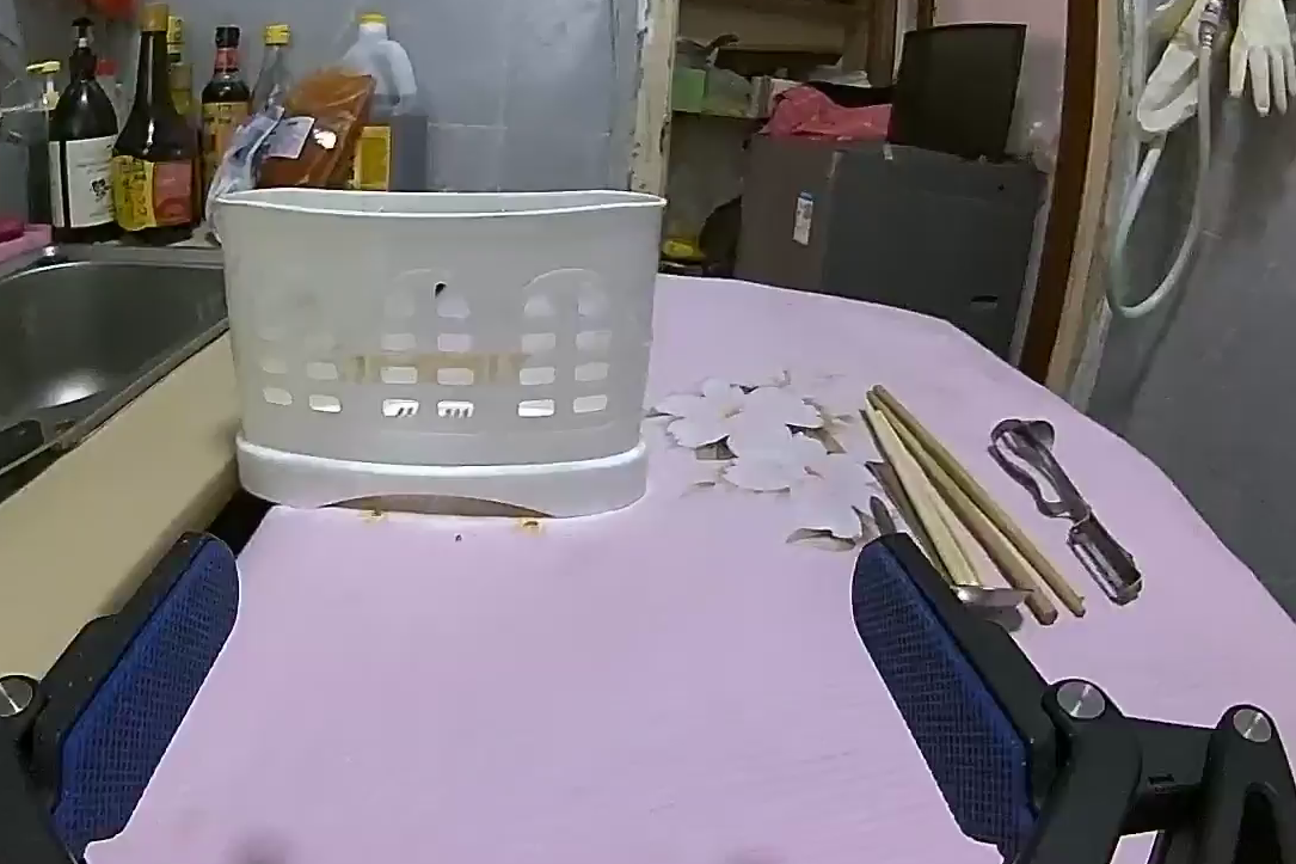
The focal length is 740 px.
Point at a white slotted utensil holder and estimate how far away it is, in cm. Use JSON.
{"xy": [440, 350], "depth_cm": 28.3}
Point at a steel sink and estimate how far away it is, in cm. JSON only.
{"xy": [45, 338], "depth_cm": 64.9}
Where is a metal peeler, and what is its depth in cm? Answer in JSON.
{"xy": [1067, 506], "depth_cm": 30.0}
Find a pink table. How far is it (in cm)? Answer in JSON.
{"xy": [535, 721], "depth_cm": 19.3}
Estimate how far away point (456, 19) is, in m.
0.842
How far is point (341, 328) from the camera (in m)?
0.280
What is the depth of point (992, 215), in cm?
124.1
